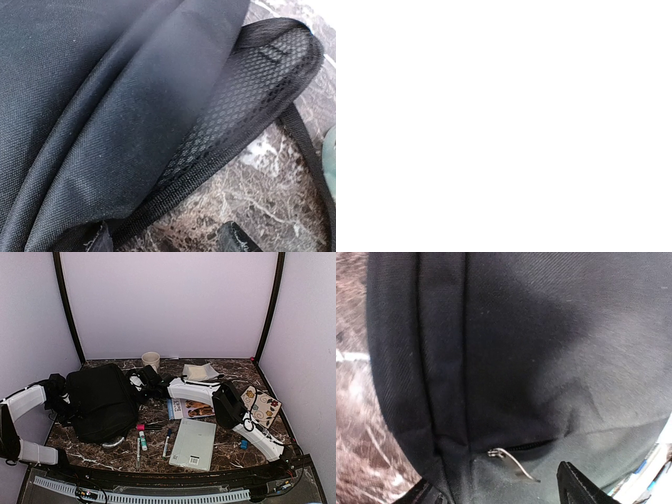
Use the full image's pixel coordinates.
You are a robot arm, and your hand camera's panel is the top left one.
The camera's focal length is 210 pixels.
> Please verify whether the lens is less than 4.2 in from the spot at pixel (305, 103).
no
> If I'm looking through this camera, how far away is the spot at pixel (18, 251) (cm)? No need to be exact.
The spot at pixel (18, 251) sits about 7 cm away.
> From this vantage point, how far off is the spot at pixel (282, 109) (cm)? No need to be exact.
12 cm.
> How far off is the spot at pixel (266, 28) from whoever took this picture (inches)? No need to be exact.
The spot at pixel (266, 28) sits about 6 in away.
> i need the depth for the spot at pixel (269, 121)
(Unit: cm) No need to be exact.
Close to 12 cm.
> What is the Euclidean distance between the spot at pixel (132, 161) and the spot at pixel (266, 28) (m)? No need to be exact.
Looks like 0.14 m.
